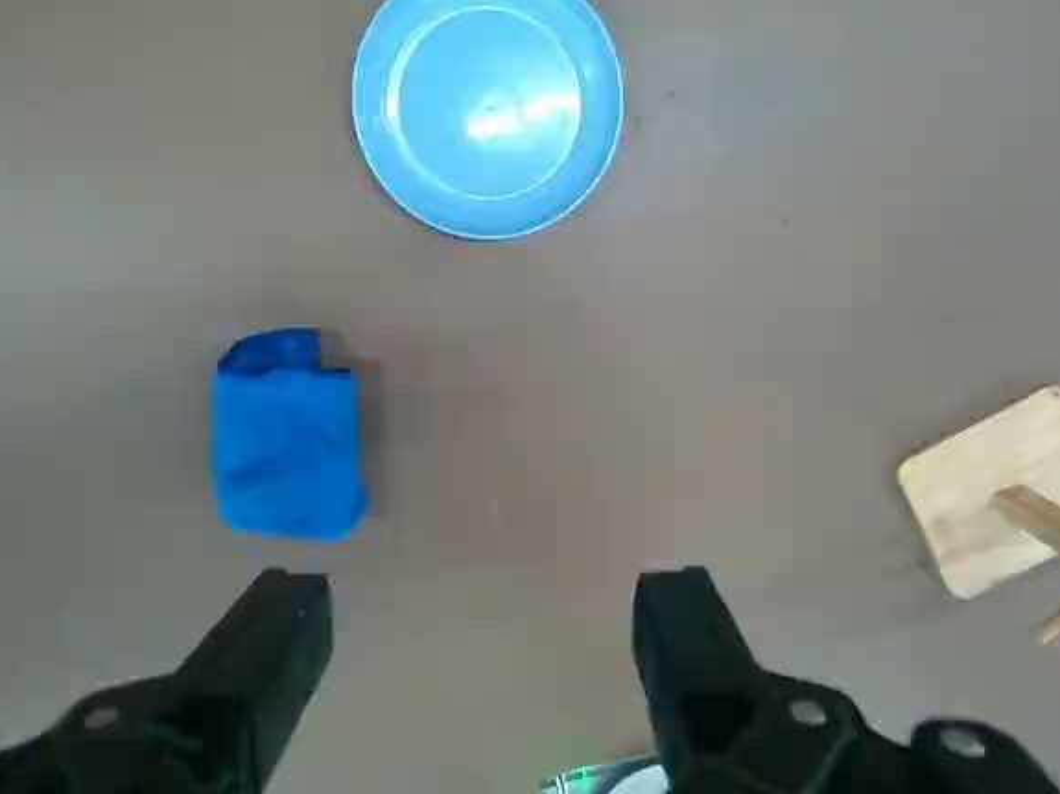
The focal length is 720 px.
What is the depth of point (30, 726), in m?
0.66
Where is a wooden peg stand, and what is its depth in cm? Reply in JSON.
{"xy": [1007, 500], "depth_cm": 61.9}
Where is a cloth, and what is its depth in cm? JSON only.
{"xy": [290, 437], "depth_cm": 56.2}
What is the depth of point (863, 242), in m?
0.58
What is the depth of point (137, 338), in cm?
57.1
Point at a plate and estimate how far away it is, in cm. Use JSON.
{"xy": [487, 94], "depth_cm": 53.3}
